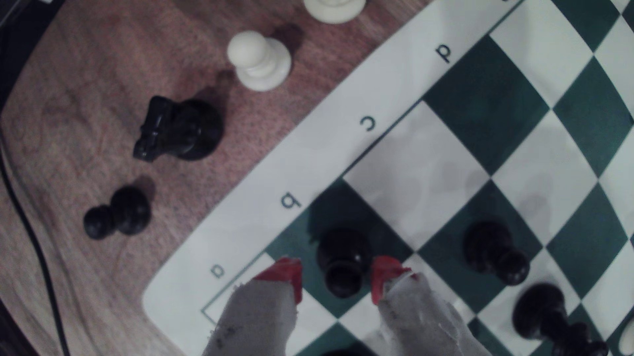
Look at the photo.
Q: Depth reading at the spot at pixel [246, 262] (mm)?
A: It's roughly 143 mm from the lens.
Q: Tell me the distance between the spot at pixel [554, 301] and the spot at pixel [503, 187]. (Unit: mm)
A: Close to 51 mm.
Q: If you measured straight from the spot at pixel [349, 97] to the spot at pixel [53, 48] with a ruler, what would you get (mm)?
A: ~144 mm
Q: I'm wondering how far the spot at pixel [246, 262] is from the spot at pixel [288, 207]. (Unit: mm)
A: About 26 mm.
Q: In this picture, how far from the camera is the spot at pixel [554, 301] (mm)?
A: It's 130 mm away.
